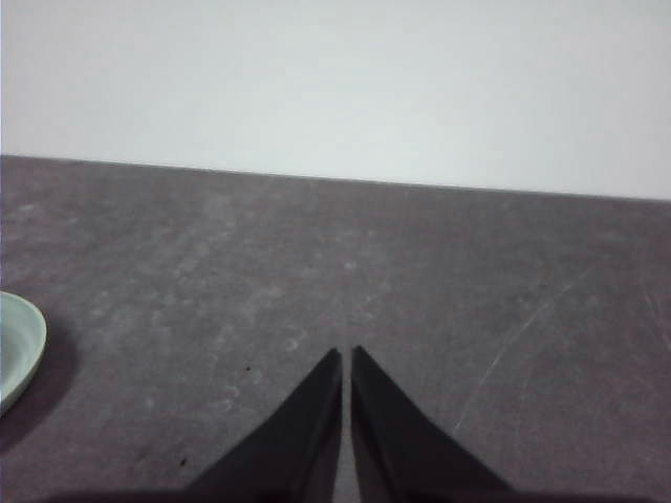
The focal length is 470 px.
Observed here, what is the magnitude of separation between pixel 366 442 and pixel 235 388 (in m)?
0.244

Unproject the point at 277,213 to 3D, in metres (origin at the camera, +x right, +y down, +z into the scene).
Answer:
(-0.085, -0.047, 0.602)

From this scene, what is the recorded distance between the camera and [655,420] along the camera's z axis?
30.7 centimetres

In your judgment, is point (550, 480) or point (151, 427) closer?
point (550, 480)

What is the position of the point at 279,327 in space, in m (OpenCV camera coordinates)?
(-0.052, 0.063, 0.383)

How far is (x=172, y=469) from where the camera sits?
0.261 metres

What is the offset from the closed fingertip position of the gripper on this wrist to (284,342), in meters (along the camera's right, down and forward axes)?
(-0.047, 0.042, 0.242)

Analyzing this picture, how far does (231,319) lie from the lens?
39.1 centimetres

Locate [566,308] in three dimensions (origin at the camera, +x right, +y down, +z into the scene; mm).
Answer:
(200, 53, 426)

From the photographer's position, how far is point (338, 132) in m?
0.701

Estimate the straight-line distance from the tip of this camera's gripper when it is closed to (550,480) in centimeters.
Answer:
20.7

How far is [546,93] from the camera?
653mm

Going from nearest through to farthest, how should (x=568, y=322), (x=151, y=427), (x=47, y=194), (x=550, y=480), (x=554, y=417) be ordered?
1. (x=550, y=480)
2. (x=151, y=427)
3. (x=554, y=417)
4. (x=568, y=322)
5. (x=47, y=194)

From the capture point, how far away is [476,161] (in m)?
0.701

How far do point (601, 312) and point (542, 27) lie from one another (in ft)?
1.315

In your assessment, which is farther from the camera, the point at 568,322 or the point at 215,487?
the point at 568,322

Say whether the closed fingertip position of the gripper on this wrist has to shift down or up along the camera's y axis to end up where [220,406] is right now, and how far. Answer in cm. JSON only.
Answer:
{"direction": "down", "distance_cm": 7.0}

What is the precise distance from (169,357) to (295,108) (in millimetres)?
454

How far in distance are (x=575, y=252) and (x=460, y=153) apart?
237 mm

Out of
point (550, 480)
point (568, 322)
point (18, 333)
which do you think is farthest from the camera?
point (568, 322)

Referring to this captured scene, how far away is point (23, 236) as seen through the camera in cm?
51.6

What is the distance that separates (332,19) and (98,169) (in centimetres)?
41.7

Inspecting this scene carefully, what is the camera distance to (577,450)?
0.284 m

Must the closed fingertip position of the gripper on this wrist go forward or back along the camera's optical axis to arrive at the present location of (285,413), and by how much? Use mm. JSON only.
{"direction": "back", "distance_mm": 35}

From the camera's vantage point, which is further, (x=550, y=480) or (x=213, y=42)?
(x=213, y=42)

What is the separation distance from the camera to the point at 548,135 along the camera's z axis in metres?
0.676

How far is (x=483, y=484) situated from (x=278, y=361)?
0.291 m
